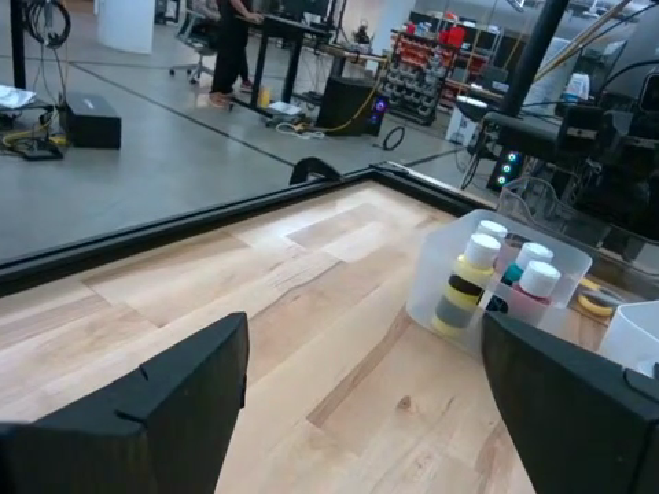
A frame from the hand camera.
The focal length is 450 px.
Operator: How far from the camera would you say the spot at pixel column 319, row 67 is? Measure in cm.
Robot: About 524.3 cm from the camera.
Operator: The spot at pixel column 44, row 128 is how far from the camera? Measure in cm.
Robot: It's about 291.0 cm away.
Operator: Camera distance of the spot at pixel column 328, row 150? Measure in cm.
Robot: Close to 432.2 cm.
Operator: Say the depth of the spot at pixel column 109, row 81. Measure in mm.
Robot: About 4471 mm from the camera.
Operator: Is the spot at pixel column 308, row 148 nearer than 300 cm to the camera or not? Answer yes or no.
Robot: no
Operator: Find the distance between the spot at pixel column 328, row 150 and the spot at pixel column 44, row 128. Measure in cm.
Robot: About 235.1 cm, straight-line.
